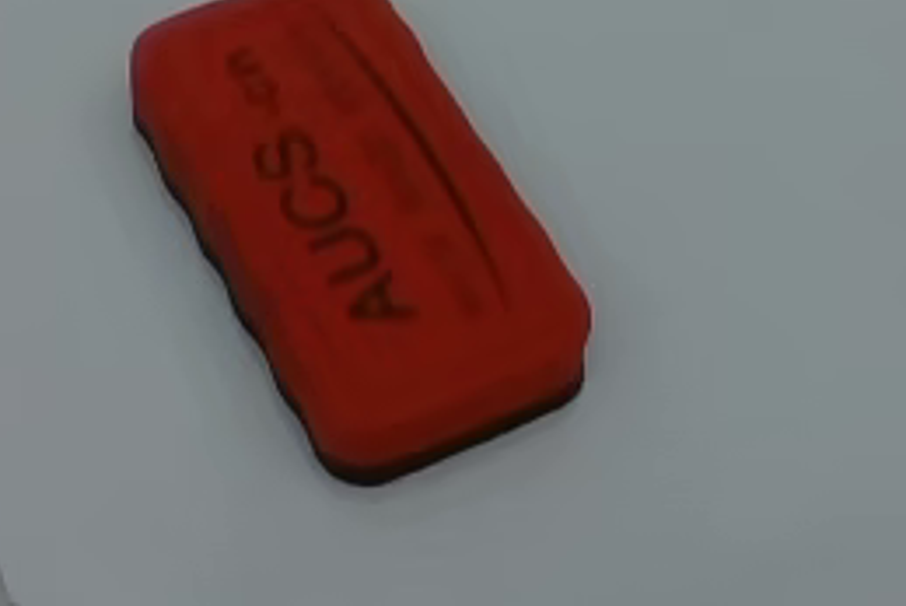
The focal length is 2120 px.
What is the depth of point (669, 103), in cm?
47.1
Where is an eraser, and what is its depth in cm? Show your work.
Pixel: (418, 317)
Edges: (228, 286), (485, 144)
Apparent span = √((485 - 228)² + (286 - 144)²) = 294 px
Physical span ≈ 5.9 cm
Distance from the camera = focal length · physical span / apparent span = 2120 · 5.9 / 294 = 42.5 cm
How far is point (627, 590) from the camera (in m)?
0.399
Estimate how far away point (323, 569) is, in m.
0.397
